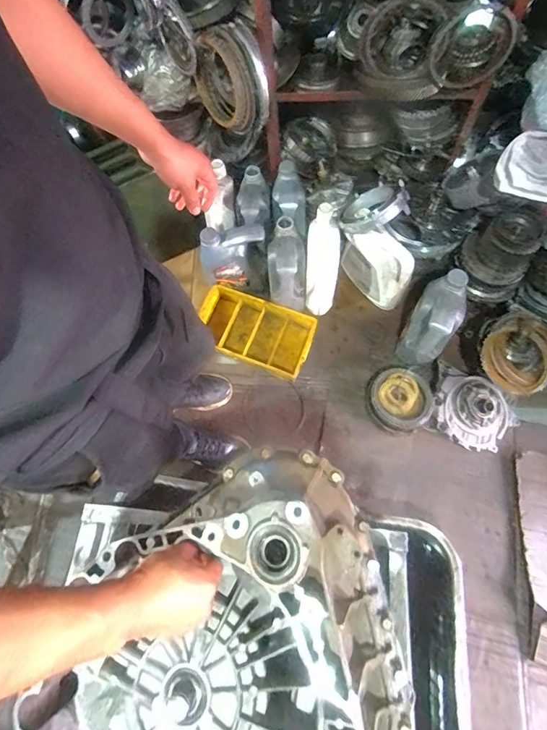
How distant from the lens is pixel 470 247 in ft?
3.832

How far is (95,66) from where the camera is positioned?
396 mm

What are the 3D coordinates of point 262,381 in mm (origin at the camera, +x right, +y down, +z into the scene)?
(-38, 33, 1335)

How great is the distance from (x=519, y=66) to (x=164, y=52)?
4.397 feet

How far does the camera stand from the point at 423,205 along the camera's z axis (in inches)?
46.80

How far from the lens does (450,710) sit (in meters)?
1.048

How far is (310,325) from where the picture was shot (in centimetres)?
128.0

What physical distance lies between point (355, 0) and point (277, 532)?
4.004 ft

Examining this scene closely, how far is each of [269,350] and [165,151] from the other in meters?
0.875

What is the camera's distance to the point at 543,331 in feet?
3.847

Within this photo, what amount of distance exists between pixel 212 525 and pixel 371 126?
1.163m

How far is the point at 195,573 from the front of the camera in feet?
1.616

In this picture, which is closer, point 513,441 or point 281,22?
point 281,22

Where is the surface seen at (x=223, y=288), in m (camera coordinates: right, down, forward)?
(-0.163, -0.258, 1.318)

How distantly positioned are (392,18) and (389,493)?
1.247 m

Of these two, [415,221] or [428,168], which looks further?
[428,168]

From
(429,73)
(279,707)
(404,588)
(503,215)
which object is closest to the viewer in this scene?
(279,707)

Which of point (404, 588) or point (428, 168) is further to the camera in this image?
point (428, 168)

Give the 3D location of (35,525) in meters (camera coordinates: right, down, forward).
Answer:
(-0.634, 0.406, 1.181)

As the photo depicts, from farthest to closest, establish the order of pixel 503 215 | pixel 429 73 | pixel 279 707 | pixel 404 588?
pixel 503 215, pixel 429 73, pixel 404 588, pixel 279 707

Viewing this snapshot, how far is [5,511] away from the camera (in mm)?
1179

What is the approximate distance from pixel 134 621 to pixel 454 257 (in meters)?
1.166

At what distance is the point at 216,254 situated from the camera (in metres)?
1.178
